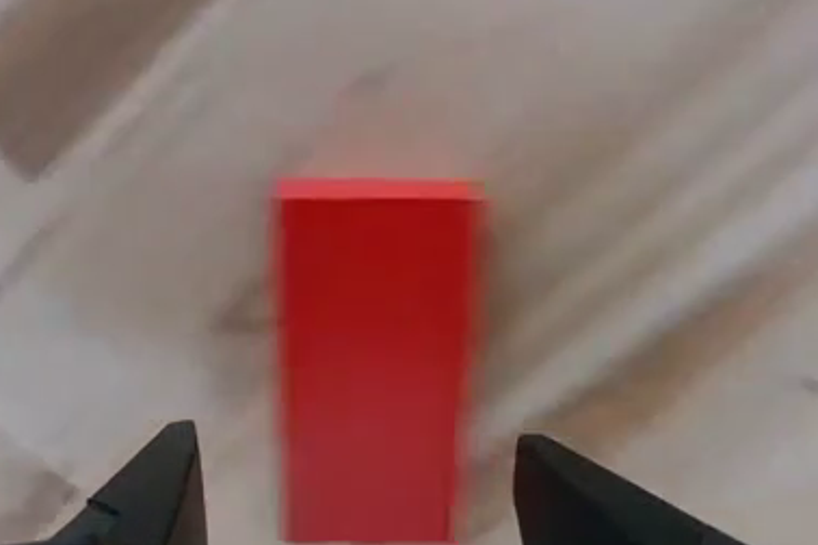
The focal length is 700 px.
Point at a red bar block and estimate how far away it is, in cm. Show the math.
Pixel: (377, 234)
Edges: (280, 361), (468, 361)
Apparent span = 468 − 280 = 188 px
Physical span ≈ 3.0 cm
Distance = focal length × physical span ÷ apparent span = 700 × 3.0 ÷ 188 = 11.2 cm
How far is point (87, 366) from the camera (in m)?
0.128
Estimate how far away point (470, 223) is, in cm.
10.5
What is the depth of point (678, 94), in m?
0.111
